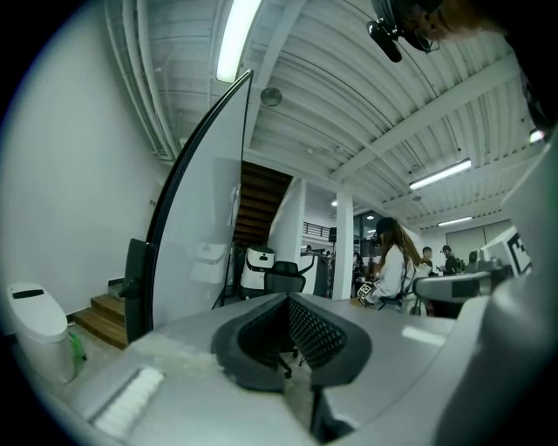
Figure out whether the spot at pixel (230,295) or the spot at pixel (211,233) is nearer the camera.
spot at pixel (211,233)

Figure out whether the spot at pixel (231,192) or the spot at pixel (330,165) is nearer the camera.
spot at pixel (231,192)

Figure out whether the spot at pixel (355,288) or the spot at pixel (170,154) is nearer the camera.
spot at pixel (170,154)

